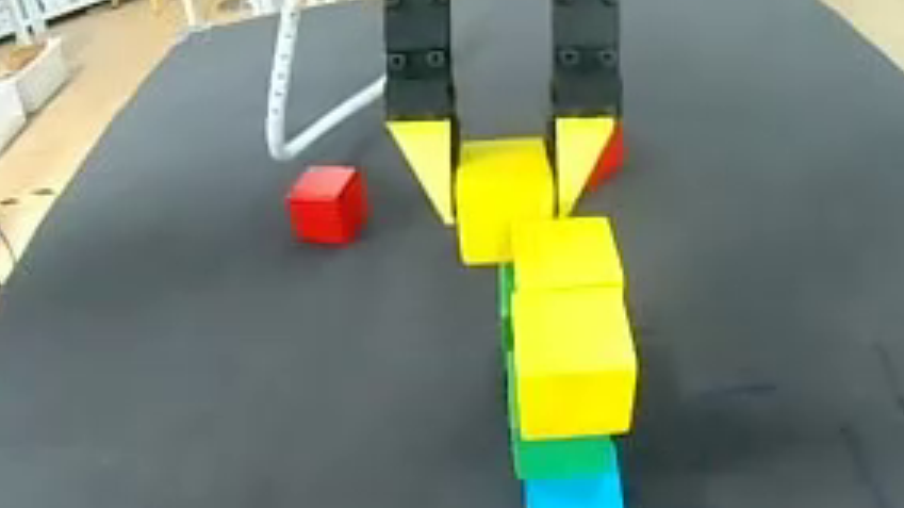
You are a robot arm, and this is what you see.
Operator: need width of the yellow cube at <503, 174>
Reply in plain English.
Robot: I'd put it at 3.2 cm.
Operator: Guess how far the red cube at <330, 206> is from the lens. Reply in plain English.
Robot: 32.4 cm or so.
